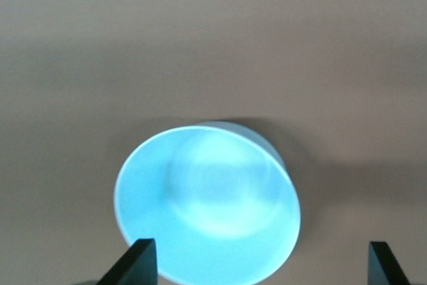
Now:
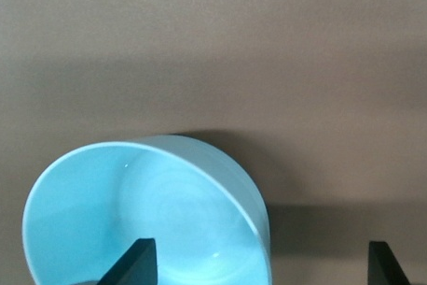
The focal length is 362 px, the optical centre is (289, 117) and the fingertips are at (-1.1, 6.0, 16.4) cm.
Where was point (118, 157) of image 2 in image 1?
[181, 134]
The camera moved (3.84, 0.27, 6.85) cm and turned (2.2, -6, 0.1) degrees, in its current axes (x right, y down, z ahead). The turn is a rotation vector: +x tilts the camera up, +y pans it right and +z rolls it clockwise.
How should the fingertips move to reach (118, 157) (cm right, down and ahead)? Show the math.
Match in image 1: (181, 134)
Lens distortion: small
With the camera's turn undone = (181, 134) rotated by (-2.2, 6, -0.1) degrees = (221, 148)
Parallax in x = 221 - 118 = 103 px
Pixels from centre = 221 - 289 = -68 px
Depth = (focal length * move right - pixels from centre * move ahead) / parallax = (362 * 3.84 - (-68) * 6.85) / 103 = (1390.08 - (-465.8)) / 103 = 1855.88 / 103 = 18.0 cm
Right of the camera = (x - centre x) * depth / focal length = (118 - 289) * 18.0 / 362 = -8.5 cm
Down from the camera = (y - centre y) * depth / focal length = (157 - 117) * 18.0 / 362 = 2.0 cm
From the fingertips = (right, down, depth) - fingertips = (-8.5, 2.0, 18.0) - (-1.1, 6.0, 16.4) = (-7.4, -4.0, 1.6) cm
If I closed now, would that point be between the fingertips? no
